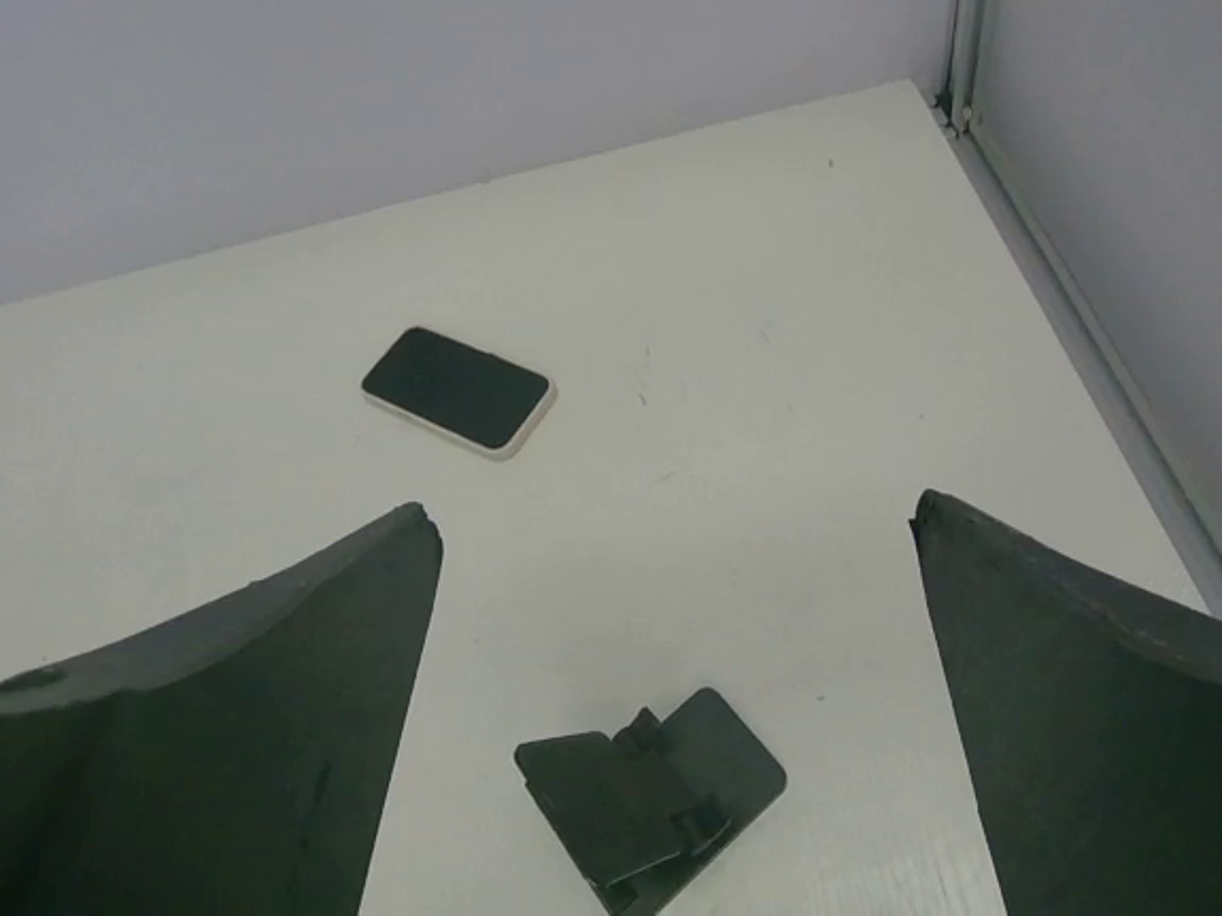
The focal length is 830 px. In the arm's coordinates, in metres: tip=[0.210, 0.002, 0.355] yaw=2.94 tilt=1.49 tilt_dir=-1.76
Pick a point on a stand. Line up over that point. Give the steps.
Stand: pixel (651, 787)
Where the gripper would land: (784, 825)
Error right in the image ≈ -0.057 m
Error up in the image ≈ 0.007 m
Image right, in the arm's axes = (cos(yaw), sin(yaw)) = (cos(2.94), sin(2.94)) = (-0.980, 0.200)
Image up, in the arm's axes = (-sin(yaw), cos(yaw)) = (-0.200, -0.980)
Move = error right × image right + error up × image up = -0.057 × (-0.980, 0.200) + 0.007 × (-0.200, -0.980) = (0.054, -0.018) m
Goal = tip + move = (0.210, 0.002) + (0.054, -0.018) = (0.264, -0.016) m
Length of the move = √(0.054² + (-0.018)²) = 0.057 m
Lined up to begin with (within 0.02 m)? 0.057 ≥ 0.02, so no
